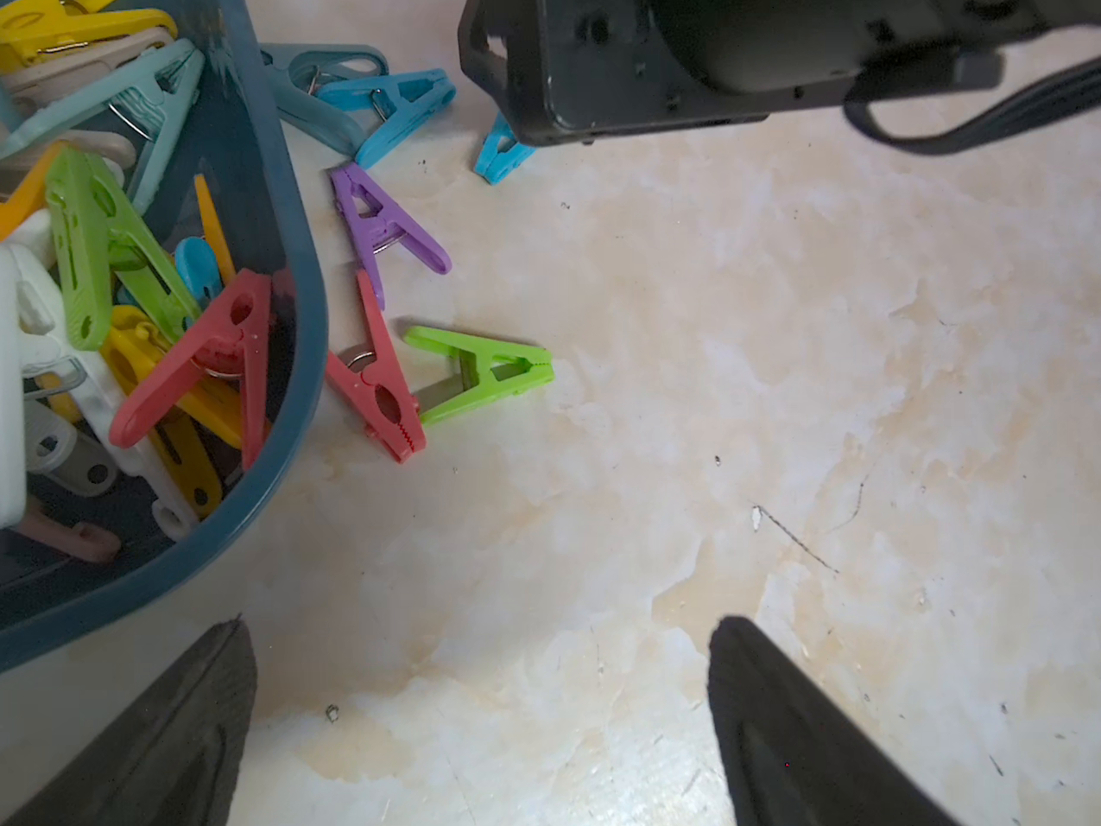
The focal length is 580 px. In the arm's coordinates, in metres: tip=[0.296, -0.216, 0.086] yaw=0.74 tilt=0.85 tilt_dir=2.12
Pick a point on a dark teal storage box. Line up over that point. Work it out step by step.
Dark teal storage box: pixel (304, 281)
Spot straight below the gripper: (415, 625)
Gap right in the image ~ -0.032 m
Gap up in the image ~ 0.064 m
Image right, in the arm's axes = (cos(yaw), sin(yaw)) = (cos(0.74), sin(0.74)) = (0.738, 0.674)
Image up, in the arm's axes = (-sin(yaw), cos(yaw)) = (-0.674, 0.738)
Move = gap right * image right + gap up * image up = -0.032 * (0.738, 0.674) + 0.064 * (-0.674, 0.738) = (-0.067, 0.026) m
Target = tip + move = (0.296, -0.216) + (-0.067, 0.026) = (0.229, -0.190) m
Length of the move = sqrt((-0.067)**2 + 0.026**2) = 0.072 m
Lined up already (within 0.02 m)? 0.072 >= 0.02, so no
